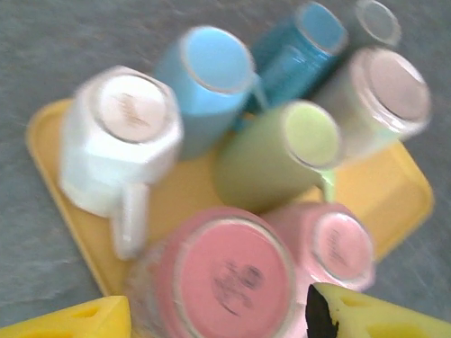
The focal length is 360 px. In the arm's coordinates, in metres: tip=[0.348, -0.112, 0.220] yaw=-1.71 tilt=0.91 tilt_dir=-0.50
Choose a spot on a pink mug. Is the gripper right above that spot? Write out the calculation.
Pink mug: pixel (211, 291)
Where the gripper would land: (110, 309)
Gap right in the picture ≈ 0.036 m
Gap up in the picture ≈ 0.008 m
Picture right, in the arm's axes = (cos(yaw), sin(yaw)) = (cos(-1.71), sin(-1.71)) = (-0.139, -0.990)
Picture up, in the arm's axes = (-sin(yaw), cos(yaw)) = (0.990, -0.139)
Move = gap right × picture right + gap up × picture up = 0.036 × (-0.139, -0.990) + 0.008 × (0.990, -0.139) = (0.003, -0.037) m
Goal = tip + move = (0.348, -0.112) + (0.003, -0.037) = (0.351, -0.149) m
Distance to move = √(0.003² + (-0.037)²) = 0.037 m
Lined up (within 0.02 m)? 0.037 ≥ 0.02, so no
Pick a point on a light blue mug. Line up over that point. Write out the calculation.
Light blue mug: pixel (208, 66)
Where the gripper would land: (110, 309)
Gap right in the picture ≈ 0.037 m
Gap up in the picture ≈ 0.159 m
Picture right, in the arm's axes = (cos(yaw), sin(yaw)) = (cos(-1.71), sin(-1.71)) = (-0.139, -0.990)
Picture up, in the arm's axes = (-sin(yaw), cos(yaw)) = (0.990, -0.139)
Move = gap right × picture right + gap up × picture up = 0.037 × (-0.139, -0.990) + 0.159 × (0.990, -0.139) = (0.152, -0.059) m
Goal = tip + move = (0.348, -0.112) + (0.152, -0.059) = (0.500, -0.171) m
Distance to move = √(0.152² + (-0.059)²) = 0.163 m
Lined up before the move (within 0.02 m)? 0.163 ≥ 0.02, so no
